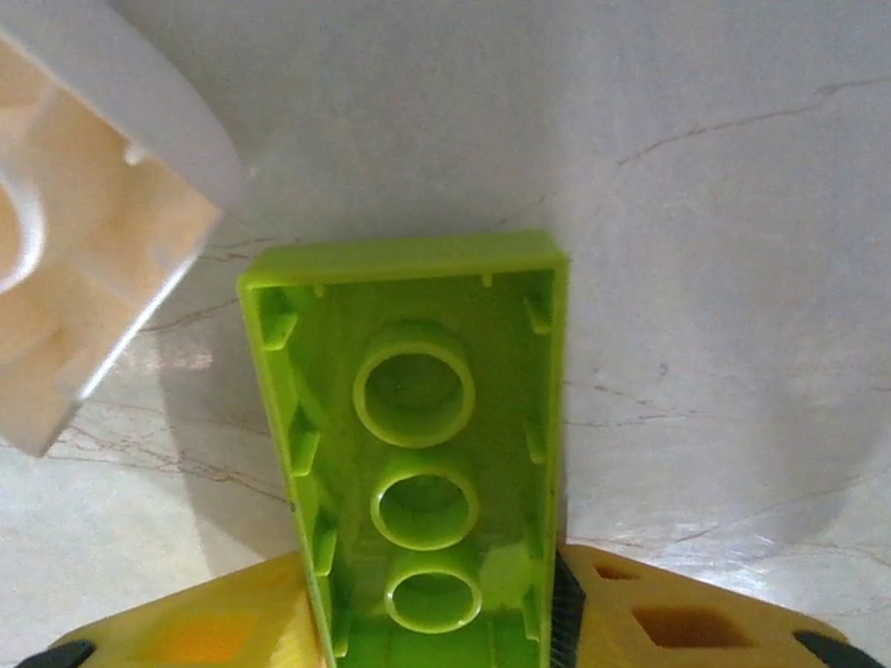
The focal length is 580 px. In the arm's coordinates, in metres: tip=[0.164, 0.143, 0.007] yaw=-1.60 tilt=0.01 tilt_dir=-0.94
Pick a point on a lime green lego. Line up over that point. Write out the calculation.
Lime green lego: at (418, 446)
Spot straight below the gripper: (440, 576)
Error right in the picture ≈ -0.003 m
Error up in the picture ≈ 0.032 m
Picture right, in the arm's axes = (cos(yaw), sin(yaw)) = (cos(-1.60), sin(-1.60)) = (-0.029, -1.000)
Picture up, in the arm's axes = (-sin(yaw), cos(yaw)) = (1.000, -0.029)
Move = error right · picture right + error up · picture up = -0.003 · (-0.029, -1.000) + 0.032 · (1.000, -0.029) = (0.032, 0.002) m
Goal = tip + move = (0.164, 0.143) + (0.032, 0.002) = (0.196, 0.145) m
Distance to move = √(0.032² + 0.002²) = 0.032 m
Lined up before moving (within 0.02 m)? 0.032 ≥ 0.02, so no
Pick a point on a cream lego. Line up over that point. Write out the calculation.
Cream lego: at (67, 224)
Spot straight below the gripper: (440, 576)
Error right in the picture ≈ -0.029 m
Error up in the picture ≈ 0.062 m
Picture right, in the arm's axes = (cos(yaw), sin(yaw)) = (cos(-1.60), sin(-1.60)) = (-0.029, -1.000)
Picture up, in the arm's axes = (-sin(yaw), cos(yaw)) = (1.000, -0.029)
Move = error right · picture right + error up · picture up = -0.029 · (-0.029, -1.000) + 0.062 · (1.000, -0.029) = (0.063, 0.027) m
Goal = tip + move = (0.164, 0.143) + (0.063, 0.027) = (0.227, 0.170) m
Distance to move = √(0.063² + 0.027²) = 0.069 m
Lined up before moving (within 0.02 m)? 0.069 ≥ 0.02, so no
